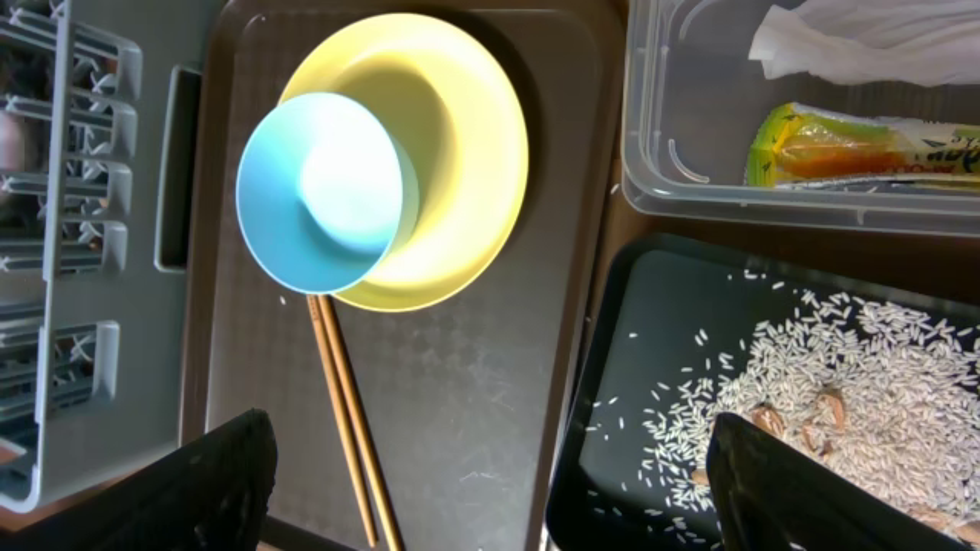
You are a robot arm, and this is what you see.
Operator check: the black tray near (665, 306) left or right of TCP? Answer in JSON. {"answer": "right"}
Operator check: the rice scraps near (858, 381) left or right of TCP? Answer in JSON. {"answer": "right"}
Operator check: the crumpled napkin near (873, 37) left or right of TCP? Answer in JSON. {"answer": "right"}
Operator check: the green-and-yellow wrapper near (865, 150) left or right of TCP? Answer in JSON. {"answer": "right"}
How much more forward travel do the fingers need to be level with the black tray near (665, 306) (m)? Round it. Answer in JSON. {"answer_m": 0.18}
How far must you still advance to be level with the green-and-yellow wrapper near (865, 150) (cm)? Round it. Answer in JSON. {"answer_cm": 16}
